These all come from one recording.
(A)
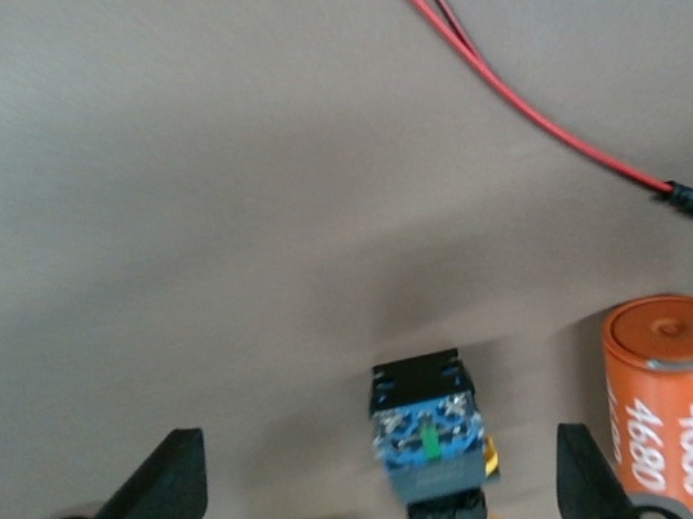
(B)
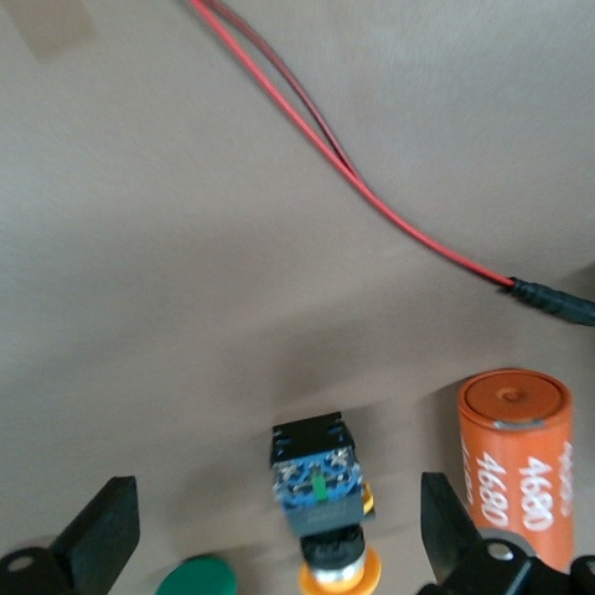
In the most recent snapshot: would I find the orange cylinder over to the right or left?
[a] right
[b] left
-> a
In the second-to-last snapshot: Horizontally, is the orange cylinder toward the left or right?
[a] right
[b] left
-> a
